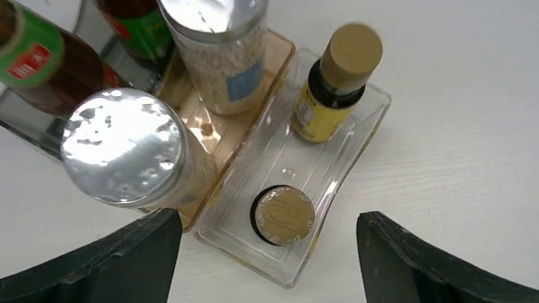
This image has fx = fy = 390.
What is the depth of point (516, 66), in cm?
36.5
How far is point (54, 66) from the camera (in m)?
0.20
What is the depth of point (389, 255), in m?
0.11
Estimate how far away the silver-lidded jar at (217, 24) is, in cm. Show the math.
Actual size ≈ 5.3 cm
Edge pixels: (167, 24), (266, 24)
Apparent size = 266 − 167 = 99 px
Distance = focal length × actual size ÷ apparent size = 390 × 5.3 ÷ 99 = 20.9 cm
